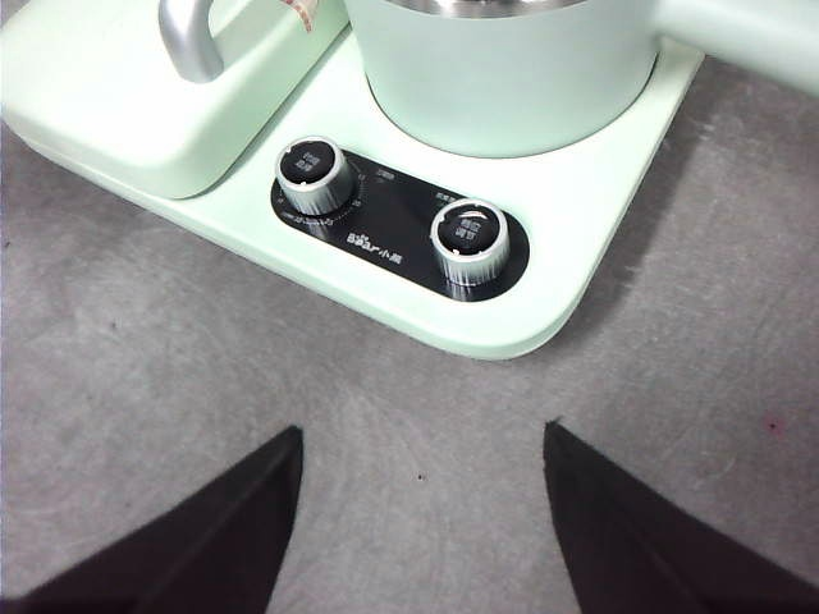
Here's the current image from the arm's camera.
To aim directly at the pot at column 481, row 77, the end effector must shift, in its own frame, up.
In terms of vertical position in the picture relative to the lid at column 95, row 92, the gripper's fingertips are further down.
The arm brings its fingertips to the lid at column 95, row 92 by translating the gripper 16.5 centimeters left, 6.6 centimeters up and 21.0 centimeters forward.
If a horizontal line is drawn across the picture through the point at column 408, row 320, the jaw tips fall below it.
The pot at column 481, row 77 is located 17.3 centimeters from the end effector's fingertips.
